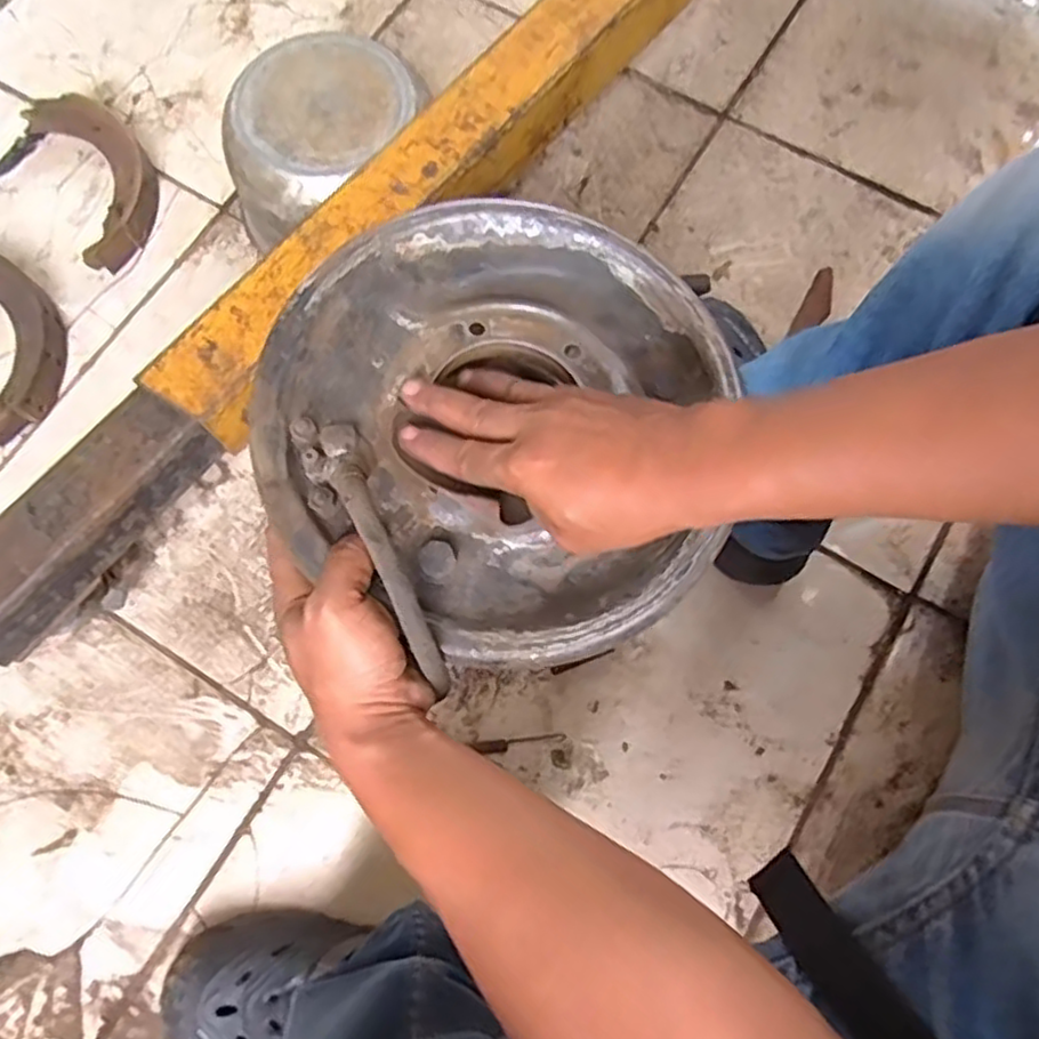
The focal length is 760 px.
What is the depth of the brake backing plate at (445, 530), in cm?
41.4
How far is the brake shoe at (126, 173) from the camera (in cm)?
82.7
